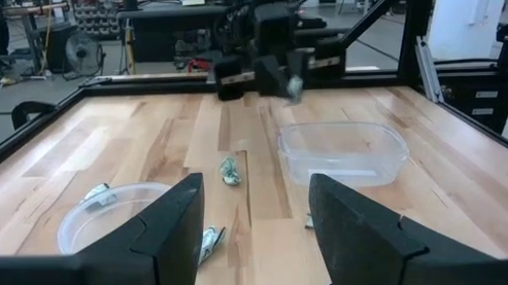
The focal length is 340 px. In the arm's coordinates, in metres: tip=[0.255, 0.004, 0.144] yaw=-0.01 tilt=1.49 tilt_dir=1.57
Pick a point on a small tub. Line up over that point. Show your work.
Small tub: at (353, 151)
Spot straight below the gripper: below the picture
Gap right in the picture ≈ 0.155 m
Gap up in the picture ≈ 0.314 m
Picture right, in the arm's axes = (cos(yaw), sin(yaw)) = (cos(-0.01), sin(-0.01)) = (1.000, -0.010)
Picture up, in the arm's axes = (-sin(yaw), cos(yaw)) = (0.010, 1.000)
Move = gap right × picture right + gap up × picture up = 0.155 × (1.000, -0.010) + 0.314 × (0.010, 1.000) = (0.158, 0.312) m
Target = tip + move = (0.255, 0.004) + (0.158, 0.312) = (0.413, 0.316) m
Length of the move = √(0.158² + 0.312²) = 0.350 m
Lined up before moving (within 0.02 m)? 0.350 ≥ 0.02, so no
